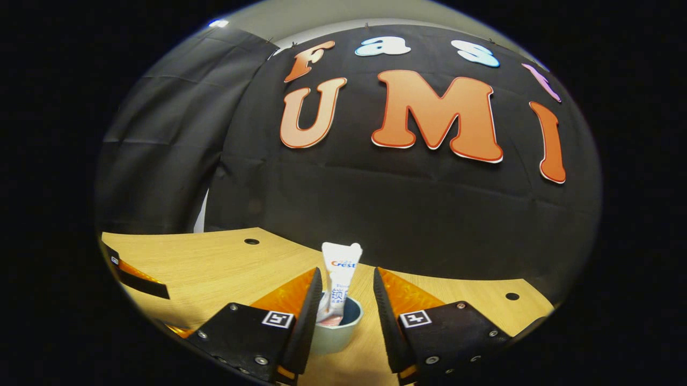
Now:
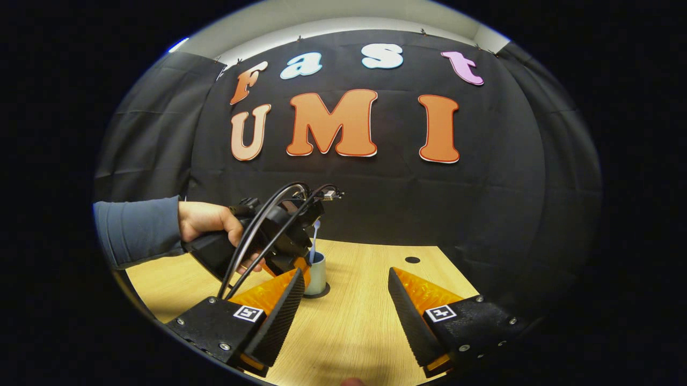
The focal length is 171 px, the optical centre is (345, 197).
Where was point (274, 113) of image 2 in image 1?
[351, 90]
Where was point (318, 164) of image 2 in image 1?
[418, 164]
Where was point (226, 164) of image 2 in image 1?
[269, 153]
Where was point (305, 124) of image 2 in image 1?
[403, 105]
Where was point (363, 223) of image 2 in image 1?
[468, 257]
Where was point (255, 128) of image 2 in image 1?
[320, 106]
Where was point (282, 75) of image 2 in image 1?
[358, 52]
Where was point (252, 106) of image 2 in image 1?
[317, 81]
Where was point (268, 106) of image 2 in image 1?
[343, 80]
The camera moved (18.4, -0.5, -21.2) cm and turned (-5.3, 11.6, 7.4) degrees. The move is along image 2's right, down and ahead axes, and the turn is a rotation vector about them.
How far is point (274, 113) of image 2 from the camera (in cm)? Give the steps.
Same point in image 1: (351, 90)
Lens distortion: too large to triangulate
Depth ≈ 58.9 cm
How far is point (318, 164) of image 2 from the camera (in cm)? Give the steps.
Same point in image 1: (418, 164)
Lens distortion: too large to triangulate
Depth ≈ 59.0 cm
